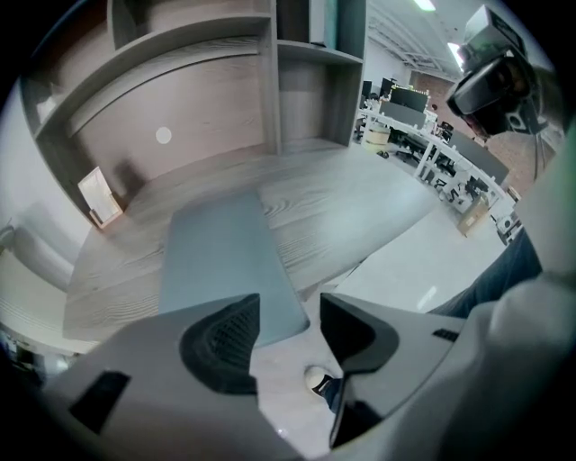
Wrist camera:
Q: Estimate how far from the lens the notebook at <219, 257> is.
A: 155 mm
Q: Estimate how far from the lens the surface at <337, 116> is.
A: 376 mm
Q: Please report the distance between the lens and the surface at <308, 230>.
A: 187 mm
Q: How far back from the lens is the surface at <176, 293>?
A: 123 mm
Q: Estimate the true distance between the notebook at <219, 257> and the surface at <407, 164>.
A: 3521 mm
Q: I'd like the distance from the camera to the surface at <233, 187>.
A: 253 mm
